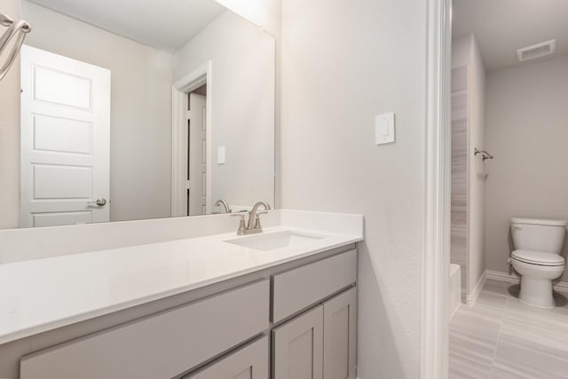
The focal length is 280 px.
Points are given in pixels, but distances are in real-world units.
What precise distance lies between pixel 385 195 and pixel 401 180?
0.09 metres

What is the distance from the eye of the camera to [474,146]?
2.46 meters

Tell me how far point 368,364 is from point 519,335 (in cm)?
131

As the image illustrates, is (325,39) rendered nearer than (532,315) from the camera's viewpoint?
Yes

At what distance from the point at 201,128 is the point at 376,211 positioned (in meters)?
0.93

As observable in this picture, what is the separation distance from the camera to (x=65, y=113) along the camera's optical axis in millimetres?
945

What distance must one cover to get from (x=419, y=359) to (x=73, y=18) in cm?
183

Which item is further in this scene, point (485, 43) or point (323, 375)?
point (485, 43)

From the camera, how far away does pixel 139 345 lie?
61cm

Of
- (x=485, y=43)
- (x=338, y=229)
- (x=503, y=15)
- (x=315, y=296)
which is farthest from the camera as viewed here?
(x=485, y=43)

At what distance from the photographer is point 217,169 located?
1440 mm

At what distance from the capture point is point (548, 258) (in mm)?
2299

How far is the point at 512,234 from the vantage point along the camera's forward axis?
109 inches

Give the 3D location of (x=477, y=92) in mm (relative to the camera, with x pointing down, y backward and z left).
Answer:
(-906, -2604, -1815)

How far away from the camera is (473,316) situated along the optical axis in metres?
2.14

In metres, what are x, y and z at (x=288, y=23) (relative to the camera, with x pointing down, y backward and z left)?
(-0.98, -1.64, -0.03)

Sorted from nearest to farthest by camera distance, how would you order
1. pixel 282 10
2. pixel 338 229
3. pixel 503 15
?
pixel 338 229 < pixel 282 10 < pixel 503 15

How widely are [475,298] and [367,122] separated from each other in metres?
2.15

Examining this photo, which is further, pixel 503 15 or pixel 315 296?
pixel 503 15

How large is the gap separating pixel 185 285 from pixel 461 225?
2.34 meters

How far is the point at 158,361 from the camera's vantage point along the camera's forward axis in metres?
0.64

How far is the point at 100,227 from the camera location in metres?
1.01

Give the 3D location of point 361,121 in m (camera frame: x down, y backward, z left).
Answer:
(-0.32, -1.31, -0.37)
